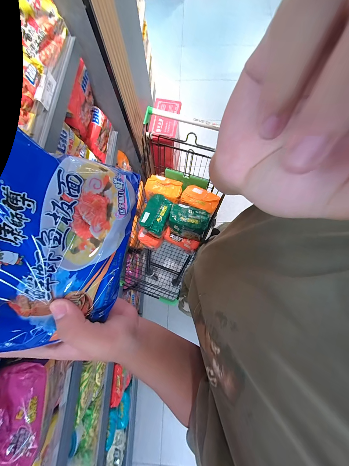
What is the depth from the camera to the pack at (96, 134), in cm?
76.8
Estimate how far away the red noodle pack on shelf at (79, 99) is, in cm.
63.5
